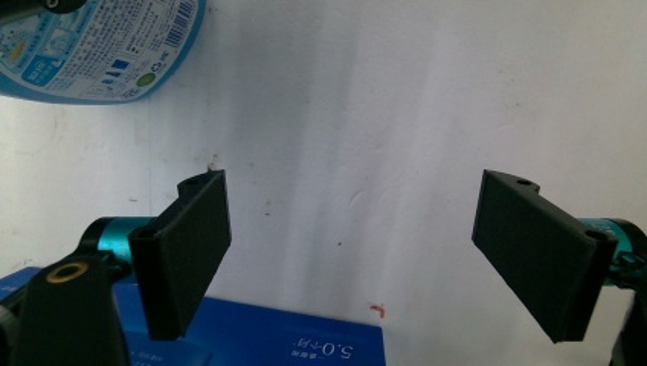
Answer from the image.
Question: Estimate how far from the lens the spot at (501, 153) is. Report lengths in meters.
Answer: About 0.185 m

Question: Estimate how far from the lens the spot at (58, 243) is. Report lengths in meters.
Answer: About 0.222 m

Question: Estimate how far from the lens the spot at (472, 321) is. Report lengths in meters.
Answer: About 0.207 m

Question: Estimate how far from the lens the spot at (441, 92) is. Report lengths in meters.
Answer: About 0.181 m

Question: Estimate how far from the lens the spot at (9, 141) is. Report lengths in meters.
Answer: About 0.210 m

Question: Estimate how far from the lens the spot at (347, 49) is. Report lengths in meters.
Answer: About 0.181 m

